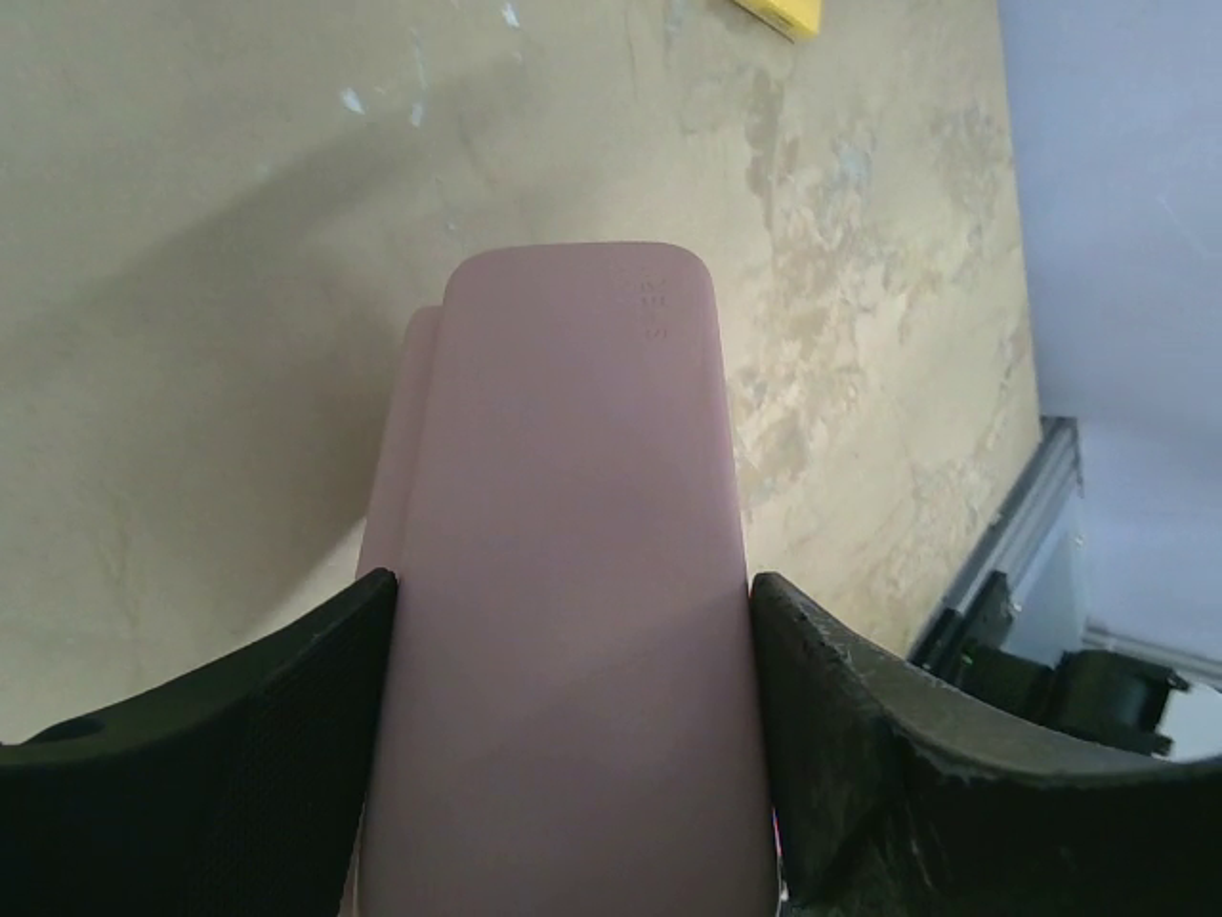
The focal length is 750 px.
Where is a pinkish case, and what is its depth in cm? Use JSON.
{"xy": [569, 763], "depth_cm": 12.3}
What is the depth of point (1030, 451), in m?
0.678
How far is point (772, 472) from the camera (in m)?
0.406
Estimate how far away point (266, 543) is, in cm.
22.9
